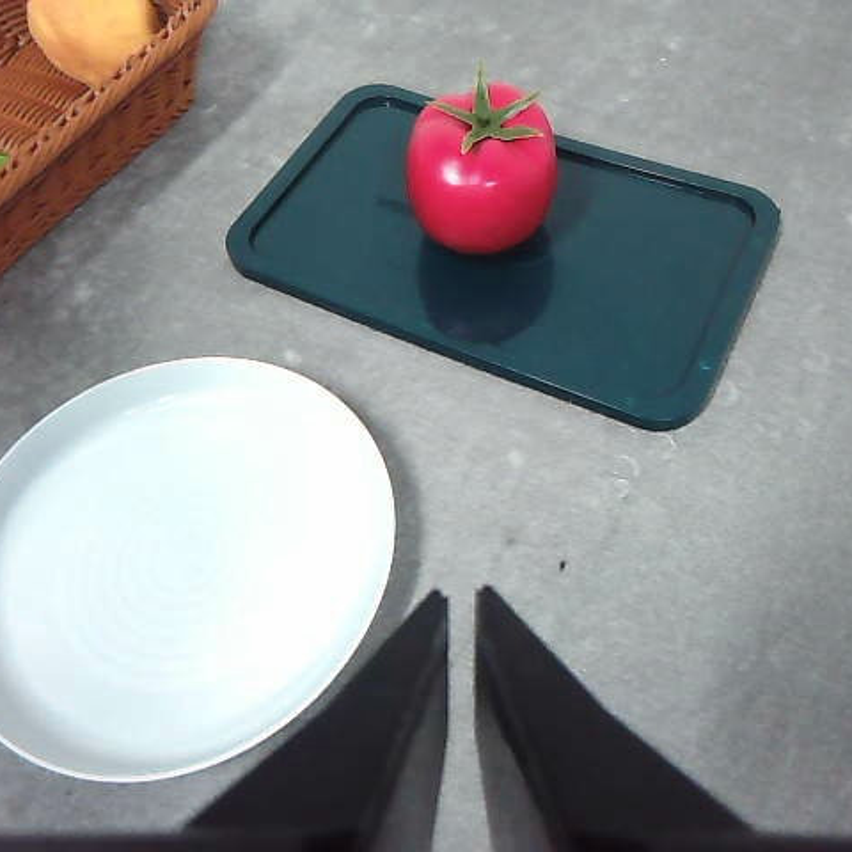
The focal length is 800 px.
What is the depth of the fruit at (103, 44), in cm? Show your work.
Physical span ≈ 6.7 cm
Opposite edges: (38, 44), (149, 44)
Span in the image = 149 - 38 = 111 px
Depth = focal length · physical span / span in the image = 800 · 6.7 / 111 = 48.3 cm
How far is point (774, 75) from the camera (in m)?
0.50
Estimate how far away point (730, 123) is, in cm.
47.9
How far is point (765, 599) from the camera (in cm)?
32.7
